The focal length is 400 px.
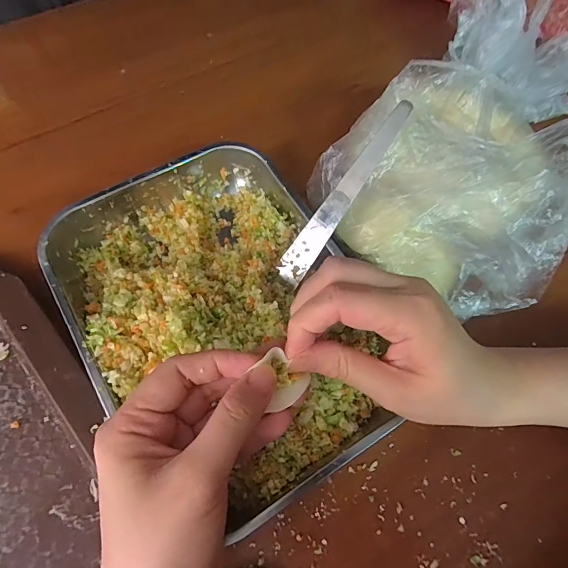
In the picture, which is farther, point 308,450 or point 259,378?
point 308,450

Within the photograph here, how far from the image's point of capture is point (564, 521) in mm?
260

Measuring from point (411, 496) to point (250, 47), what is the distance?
0.478m

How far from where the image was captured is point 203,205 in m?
0.340

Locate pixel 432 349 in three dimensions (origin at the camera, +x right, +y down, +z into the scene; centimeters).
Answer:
(7.4, 3.2, 19.5)

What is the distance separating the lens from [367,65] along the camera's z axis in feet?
1.384

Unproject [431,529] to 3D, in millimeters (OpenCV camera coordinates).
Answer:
(97, 160, 253)

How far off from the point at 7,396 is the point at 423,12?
516mm

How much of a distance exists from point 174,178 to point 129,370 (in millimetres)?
160

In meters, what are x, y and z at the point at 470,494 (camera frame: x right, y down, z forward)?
(0.126, 0.142, 0.262)

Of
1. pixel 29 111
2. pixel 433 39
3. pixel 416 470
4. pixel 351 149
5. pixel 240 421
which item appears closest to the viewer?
pixel 240 421

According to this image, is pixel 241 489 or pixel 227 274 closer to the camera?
pixel 241 489

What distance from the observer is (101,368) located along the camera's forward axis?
0.831 ft

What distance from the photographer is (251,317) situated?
26.9 cm

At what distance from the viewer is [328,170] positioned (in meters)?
0.310

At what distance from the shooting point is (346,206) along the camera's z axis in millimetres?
285

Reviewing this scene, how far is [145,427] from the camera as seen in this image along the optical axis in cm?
18.8

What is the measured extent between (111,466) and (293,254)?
183 millimetres

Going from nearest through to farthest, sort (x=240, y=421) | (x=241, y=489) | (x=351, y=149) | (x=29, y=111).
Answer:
1. (x=240, y=421)
2. (x=241, y=489)
3. (x=351, y=149)
4. (x=29, y=111)

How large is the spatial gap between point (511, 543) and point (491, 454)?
0.054 meters

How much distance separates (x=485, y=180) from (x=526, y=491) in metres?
0.217

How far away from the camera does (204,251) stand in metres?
0.318

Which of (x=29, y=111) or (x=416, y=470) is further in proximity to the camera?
(x=29, y=111)
